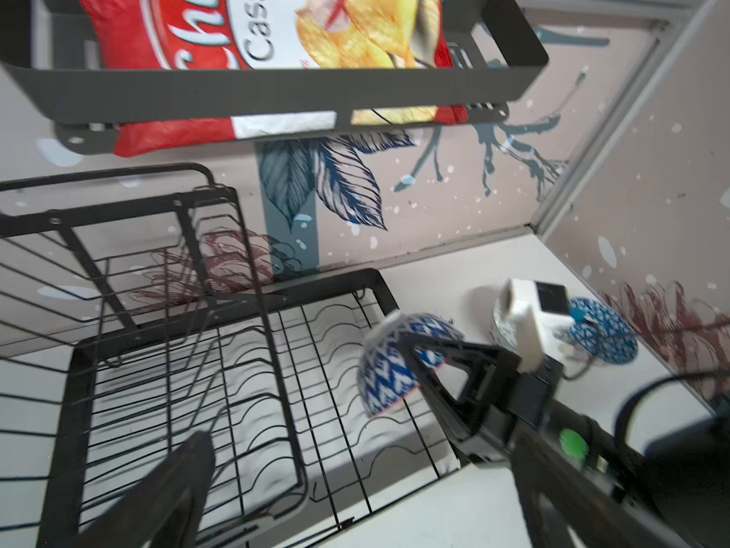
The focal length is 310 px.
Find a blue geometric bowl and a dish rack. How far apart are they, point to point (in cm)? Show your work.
Blue geometric bowl: at (385, 379), depth ≈ 25.1 cm
Dish rack: at (90, 97), depth ≈ 17.8 cm
Difference in the image plane ≈ 25.0 cm
Depth difference = 25.1 - 17.8 = 7.3 cm
Distance = √(difference in the image plane² + depth difference²) = √(25.0² + 7.3²) = 26.0 cm
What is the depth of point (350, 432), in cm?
39.4
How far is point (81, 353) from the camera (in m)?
0.375
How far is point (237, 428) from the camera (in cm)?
38.0
